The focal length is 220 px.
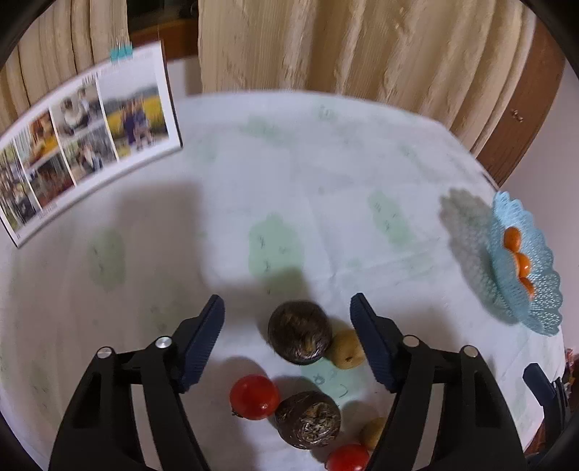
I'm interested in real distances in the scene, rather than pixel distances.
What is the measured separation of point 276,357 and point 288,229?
10.3cm

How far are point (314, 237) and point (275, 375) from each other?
4.43 inches

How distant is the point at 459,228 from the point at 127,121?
413 millimetres

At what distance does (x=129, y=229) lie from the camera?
168 millimetres

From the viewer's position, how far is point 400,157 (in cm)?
27.9

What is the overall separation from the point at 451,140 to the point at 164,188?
57.6 centimetres

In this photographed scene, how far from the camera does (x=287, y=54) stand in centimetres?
35.9

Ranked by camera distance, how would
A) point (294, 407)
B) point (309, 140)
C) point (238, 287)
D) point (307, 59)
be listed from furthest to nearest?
point (307, 59), point (309, 140), point (238, 287), point (294, 407)

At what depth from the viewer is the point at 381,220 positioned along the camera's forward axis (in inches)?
8.06

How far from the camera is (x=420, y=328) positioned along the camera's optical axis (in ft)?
0.487

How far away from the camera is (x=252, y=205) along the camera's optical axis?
196 millimetres

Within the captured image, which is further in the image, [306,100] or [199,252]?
[306,100]

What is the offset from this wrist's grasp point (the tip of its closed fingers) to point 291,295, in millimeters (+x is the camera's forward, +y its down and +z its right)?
(25, 5, 3)

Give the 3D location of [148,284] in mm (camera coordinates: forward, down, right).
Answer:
(144, 35, -106)

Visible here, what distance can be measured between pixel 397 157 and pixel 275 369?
301mm

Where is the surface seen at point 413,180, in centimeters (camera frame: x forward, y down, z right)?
(25.2, -7.7, 16.6)

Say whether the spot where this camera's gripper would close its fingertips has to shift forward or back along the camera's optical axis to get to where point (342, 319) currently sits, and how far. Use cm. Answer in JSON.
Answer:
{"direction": "forward", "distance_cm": 1.9}

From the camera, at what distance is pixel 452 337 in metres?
0.144

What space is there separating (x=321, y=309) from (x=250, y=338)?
51mm

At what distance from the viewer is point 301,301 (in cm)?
13.9

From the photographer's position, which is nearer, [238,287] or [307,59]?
[238,287]

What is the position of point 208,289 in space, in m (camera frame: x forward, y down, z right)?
(0.151, 0.036, -0.056)

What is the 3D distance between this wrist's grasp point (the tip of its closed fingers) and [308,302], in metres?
0.017

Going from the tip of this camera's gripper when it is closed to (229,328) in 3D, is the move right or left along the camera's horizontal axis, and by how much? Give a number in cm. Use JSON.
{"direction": "left", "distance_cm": 3.8}

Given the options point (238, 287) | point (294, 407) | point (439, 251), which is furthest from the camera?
point (439, 251)

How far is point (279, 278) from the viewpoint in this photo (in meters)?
0.162

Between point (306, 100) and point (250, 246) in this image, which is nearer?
point (250, 246)
